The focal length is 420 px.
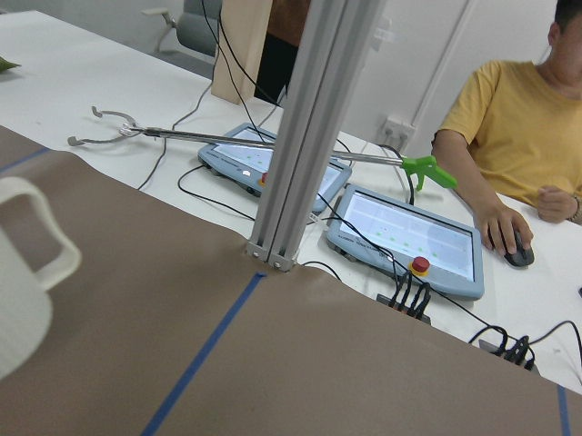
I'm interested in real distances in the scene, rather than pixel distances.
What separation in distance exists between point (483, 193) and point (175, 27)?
6.176ft

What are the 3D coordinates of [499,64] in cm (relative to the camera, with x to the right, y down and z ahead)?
(60.8, -44.8, 123.1)

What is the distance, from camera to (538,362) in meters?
0.69

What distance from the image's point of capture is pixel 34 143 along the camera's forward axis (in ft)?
2.17

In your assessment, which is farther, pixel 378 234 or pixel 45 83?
pixel 45 83

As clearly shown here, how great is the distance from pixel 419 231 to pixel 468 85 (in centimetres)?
61.3

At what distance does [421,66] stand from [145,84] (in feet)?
5.08

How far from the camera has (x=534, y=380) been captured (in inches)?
20.56

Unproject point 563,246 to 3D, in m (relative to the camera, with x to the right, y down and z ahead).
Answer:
(0.647, 0.072, 1.001)

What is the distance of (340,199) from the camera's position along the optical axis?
35.66 inches

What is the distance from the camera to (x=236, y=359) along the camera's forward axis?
0.45 m

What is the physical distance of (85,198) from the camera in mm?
591

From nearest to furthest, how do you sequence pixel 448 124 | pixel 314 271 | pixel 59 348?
pixel 59 348, pixel 314 271, pixel 448 124

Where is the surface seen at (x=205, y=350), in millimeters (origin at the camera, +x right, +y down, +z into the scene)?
(-92, 143, 450)

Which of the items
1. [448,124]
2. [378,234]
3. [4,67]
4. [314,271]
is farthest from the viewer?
[448,124]

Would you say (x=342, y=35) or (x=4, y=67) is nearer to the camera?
(x=342, y=35)

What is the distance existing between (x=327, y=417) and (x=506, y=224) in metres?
0.67

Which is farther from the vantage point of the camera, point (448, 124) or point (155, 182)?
point (448, 124)

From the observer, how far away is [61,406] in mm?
373

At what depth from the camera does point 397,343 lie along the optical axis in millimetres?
518

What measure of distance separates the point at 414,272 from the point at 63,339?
54.5cm

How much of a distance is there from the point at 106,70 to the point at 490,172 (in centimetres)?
111.1

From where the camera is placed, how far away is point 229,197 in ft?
2.78
